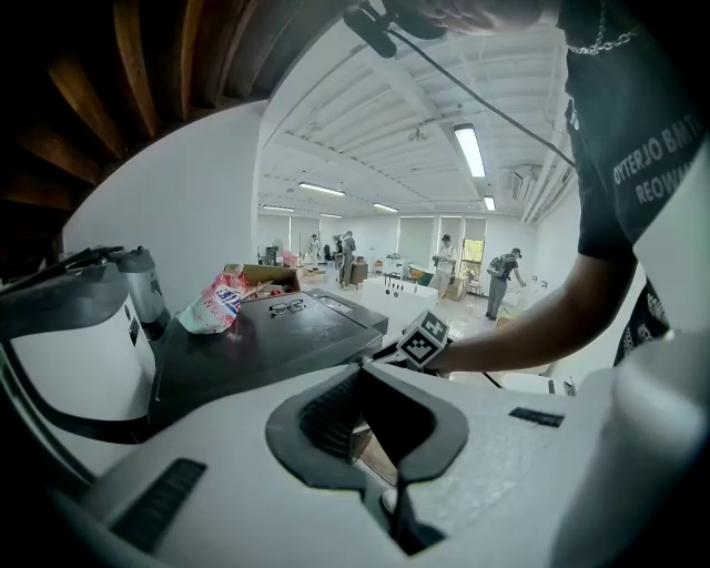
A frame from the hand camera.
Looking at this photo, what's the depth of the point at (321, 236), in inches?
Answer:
From where the picture was taken, the point at (321, 236) is about 232.6in away.
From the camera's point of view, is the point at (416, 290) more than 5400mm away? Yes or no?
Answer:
No.
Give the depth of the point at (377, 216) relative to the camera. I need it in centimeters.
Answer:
The distance from the camera to the point at (377, 216) is 567.1cm.
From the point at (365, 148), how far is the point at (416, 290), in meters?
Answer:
Measured point to point, the point at (365, 148) and the point at (416, 290) are 2.696m apart.
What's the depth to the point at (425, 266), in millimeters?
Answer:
The distance between the lens and the point at (425, 266) is 5497mm.
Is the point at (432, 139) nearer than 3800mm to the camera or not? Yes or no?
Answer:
Yes.
